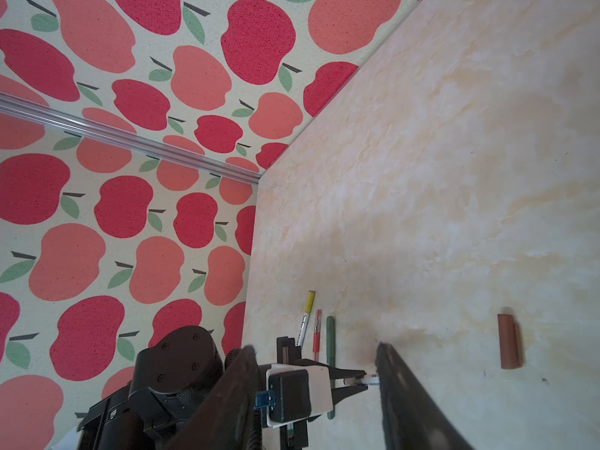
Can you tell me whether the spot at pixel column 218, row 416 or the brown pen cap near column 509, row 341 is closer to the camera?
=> The spot at pixel column 218, row 416
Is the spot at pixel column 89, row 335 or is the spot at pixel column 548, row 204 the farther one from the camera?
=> The spot at pixel column 89, row 335
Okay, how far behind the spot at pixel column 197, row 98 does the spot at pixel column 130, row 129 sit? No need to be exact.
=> 130 millimetres
